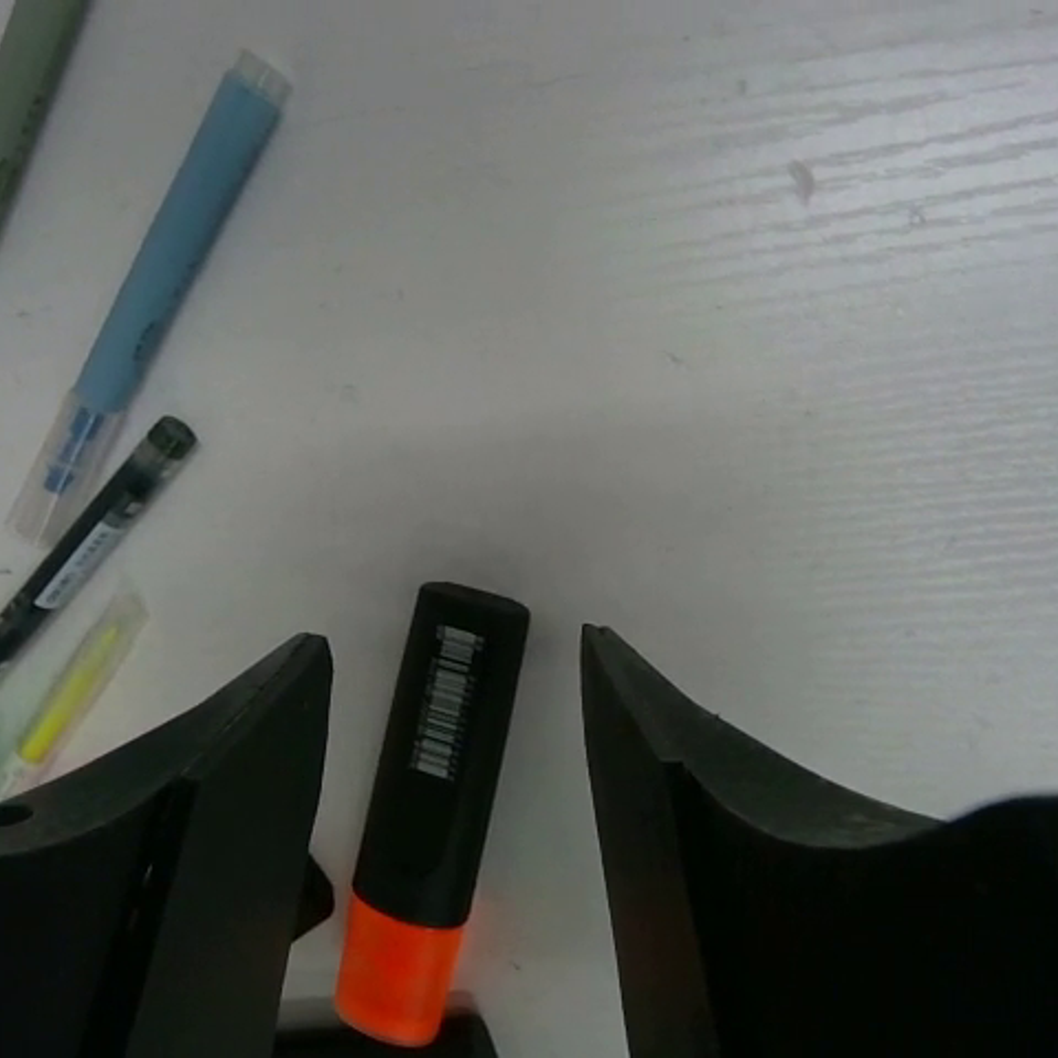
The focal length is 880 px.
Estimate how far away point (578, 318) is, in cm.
17.1
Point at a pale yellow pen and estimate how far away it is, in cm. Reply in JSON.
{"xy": [106, 644], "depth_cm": 21.2}
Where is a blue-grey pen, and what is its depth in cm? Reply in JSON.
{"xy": [243, 115], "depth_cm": 17.2}
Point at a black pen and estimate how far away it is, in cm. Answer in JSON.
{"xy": [168, 441], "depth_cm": 19.1}
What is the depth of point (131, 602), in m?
0.209
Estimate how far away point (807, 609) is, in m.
0.171
